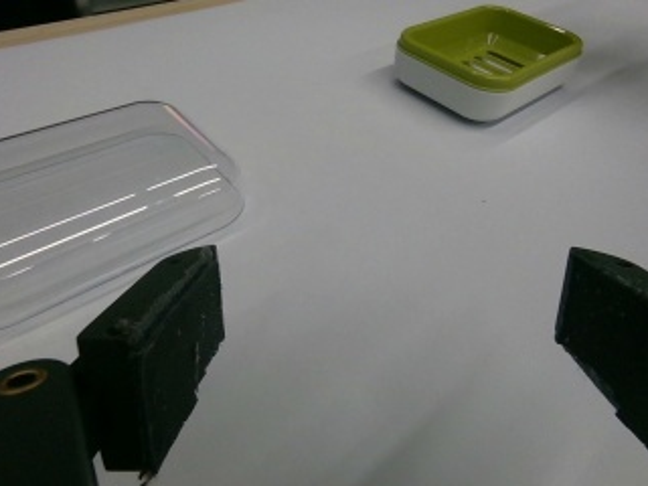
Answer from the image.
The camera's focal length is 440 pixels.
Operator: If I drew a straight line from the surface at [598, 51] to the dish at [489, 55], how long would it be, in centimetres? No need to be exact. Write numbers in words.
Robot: Fourteen centimetres.
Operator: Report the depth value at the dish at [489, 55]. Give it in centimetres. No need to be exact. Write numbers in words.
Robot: Thirty-five centimetres.
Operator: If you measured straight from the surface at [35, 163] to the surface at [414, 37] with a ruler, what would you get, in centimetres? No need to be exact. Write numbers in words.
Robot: Twenty-six centimetres.
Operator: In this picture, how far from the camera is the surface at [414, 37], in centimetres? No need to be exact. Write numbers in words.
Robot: Thirty-one centimetres.
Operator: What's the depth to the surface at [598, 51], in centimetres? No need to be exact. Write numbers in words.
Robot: Forty centimetres.
